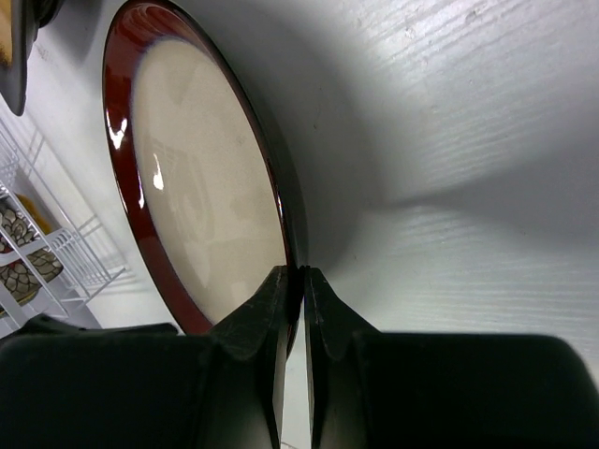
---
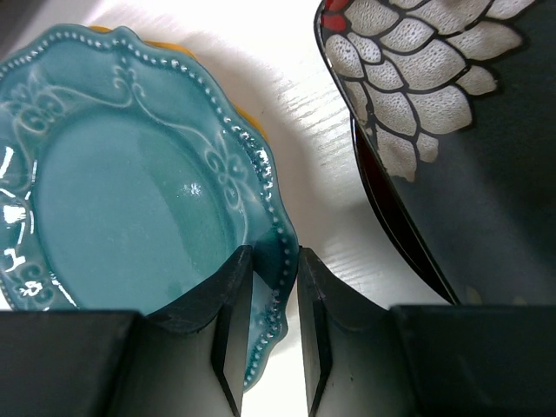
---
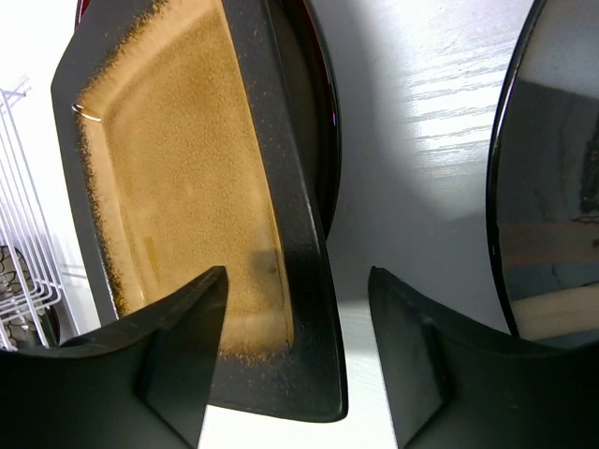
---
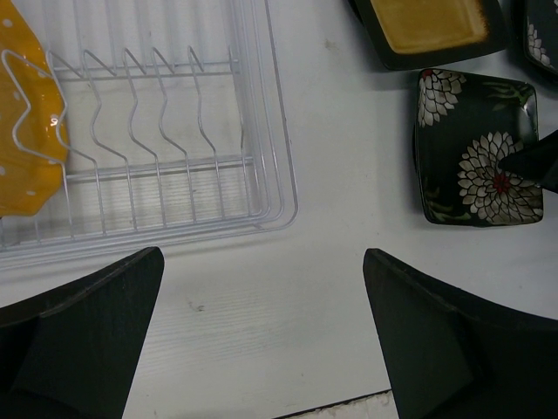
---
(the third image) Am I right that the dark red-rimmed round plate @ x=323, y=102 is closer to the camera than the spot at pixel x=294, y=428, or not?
Yep
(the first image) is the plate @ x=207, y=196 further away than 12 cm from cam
Yep
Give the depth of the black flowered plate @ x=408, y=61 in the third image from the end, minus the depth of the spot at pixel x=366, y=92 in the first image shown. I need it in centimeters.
-2.0
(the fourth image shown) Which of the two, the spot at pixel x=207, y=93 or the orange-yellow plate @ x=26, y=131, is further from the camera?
spot at pixel x=207, y=93
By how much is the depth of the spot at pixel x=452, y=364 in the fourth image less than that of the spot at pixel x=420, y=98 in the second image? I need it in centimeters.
4.7
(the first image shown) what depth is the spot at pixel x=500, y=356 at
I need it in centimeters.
3.2
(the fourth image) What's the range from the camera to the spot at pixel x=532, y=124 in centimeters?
46.1
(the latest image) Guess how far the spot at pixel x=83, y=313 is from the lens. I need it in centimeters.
8.9
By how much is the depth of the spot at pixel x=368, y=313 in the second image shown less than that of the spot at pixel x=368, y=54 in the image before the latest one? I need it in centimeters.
5.6
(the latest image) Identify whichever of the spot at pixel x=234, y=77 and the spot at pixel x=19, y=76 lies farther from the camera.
spot at pixel x=234, y=77
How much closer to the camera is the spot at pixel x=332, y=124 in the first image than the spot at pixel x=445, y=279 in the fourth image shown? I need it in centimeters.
28.8
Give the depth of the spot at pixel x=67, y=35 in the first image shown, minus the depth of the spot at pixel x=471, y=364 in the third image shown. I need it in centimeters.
20.0
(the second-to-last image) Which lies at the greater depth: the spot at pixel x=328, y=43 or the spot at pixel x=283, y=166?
spot at pixel x=328, y=43
